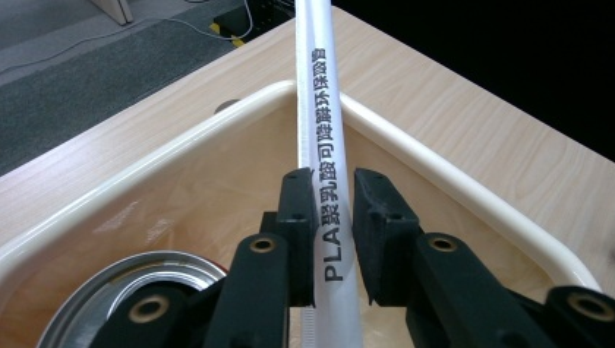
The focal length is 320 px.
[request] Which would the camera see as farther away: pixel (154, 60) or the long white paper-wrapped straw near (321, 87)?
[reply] Pixel (154, 60) is further away.
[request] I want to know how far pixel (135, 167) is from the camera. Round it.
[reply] Around 11cm.
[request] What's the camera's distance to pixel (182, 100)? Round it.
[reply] It's about 33cm away.
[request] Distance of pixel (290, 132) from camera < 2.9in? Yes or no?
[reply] no
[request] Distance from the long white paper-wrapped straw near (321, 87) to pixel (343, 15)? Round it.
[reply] Somewhere around 37cm.
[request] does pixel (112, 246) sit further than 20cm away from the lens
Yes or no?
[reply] no
